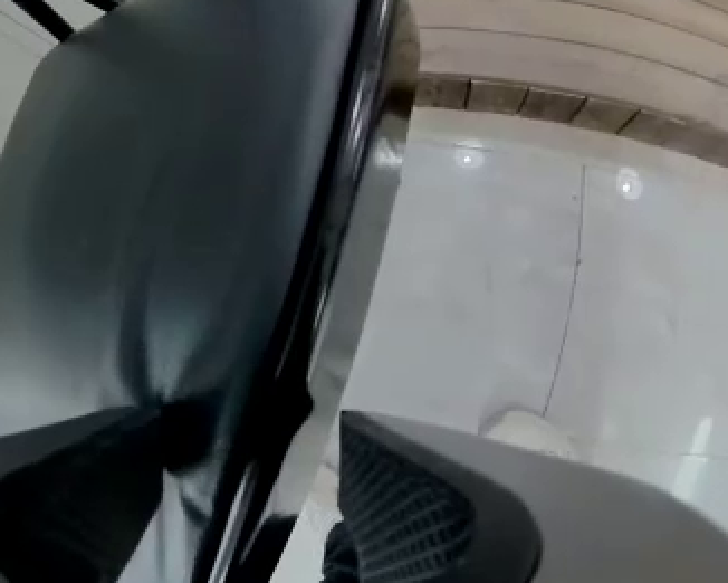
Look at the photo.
- distance from camera to pixel column 420, row 222: 559 millimetres.
- point-to-point distance pixel column 420, row 222–pixel column 405, row 400: 288 millimetres.
- pixel column 514, row 354 depth: 540 millimetres.
